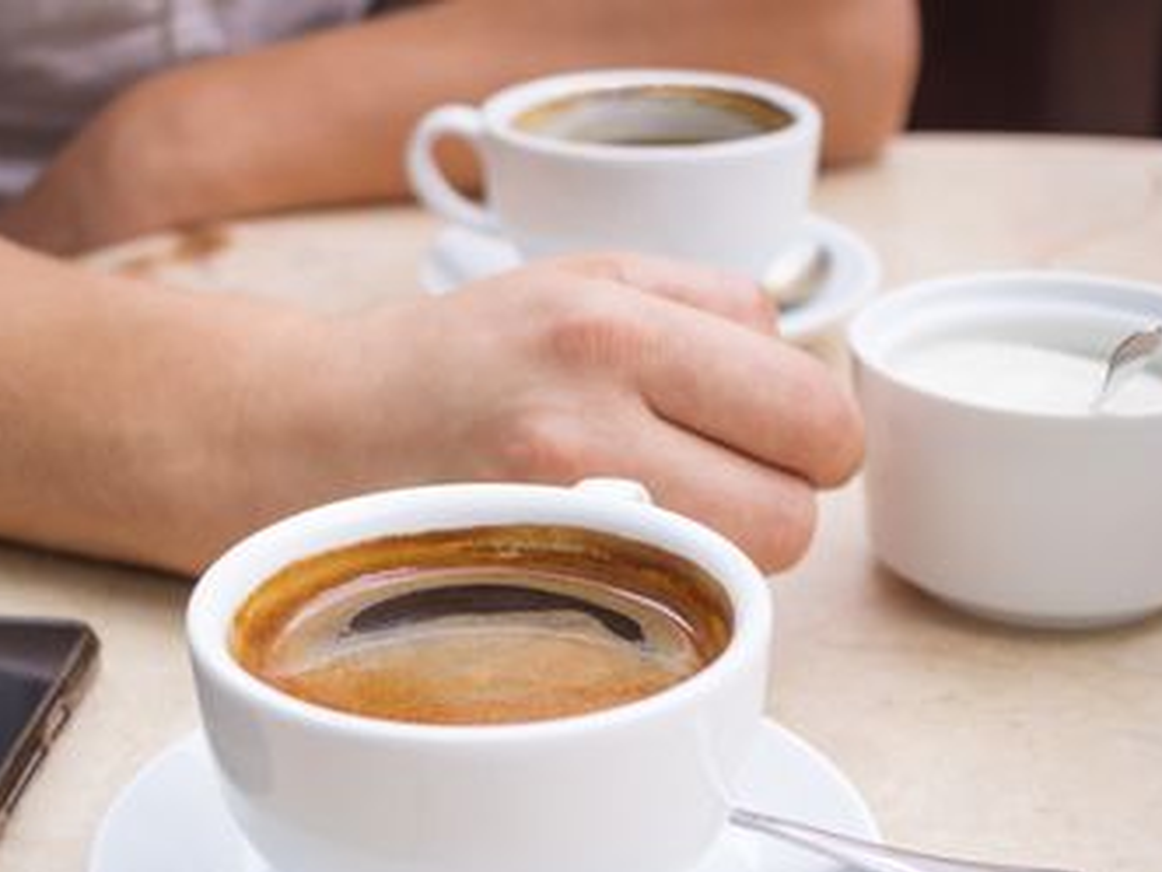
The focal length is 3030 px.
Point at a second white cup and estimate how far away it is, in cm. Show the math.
Pixel: (631, 166)
Endpoints: (407, 155), (813, 169)
Size in the image = √((813 - 407)² + (169 - 155)²) = 406 px
Real size ≈ 11.8 cm
Depth = focal length × real size / size in the image = 3030 × 11.8 / 406 = 88.1 cm
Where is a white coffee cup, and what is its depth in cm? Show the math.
Pixel: (484, 786)
Endpoints: (218, 765), (750, 744)
Size in the image = √((750 - 218)² + (765 - 744)²) = 532 px
Real size ≈ 9.6 cm
Depth = focal length × real size / size in the image = 3030 × 9.6 / 532 = 54.7 cm
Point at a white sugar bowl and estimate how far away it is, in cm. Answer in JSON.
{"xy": [1048, 446], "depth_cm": 69.3}
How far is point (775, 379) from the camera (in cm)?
69.0
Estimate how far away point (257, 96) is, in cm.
103.8
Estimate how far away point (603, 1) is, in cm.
105.1
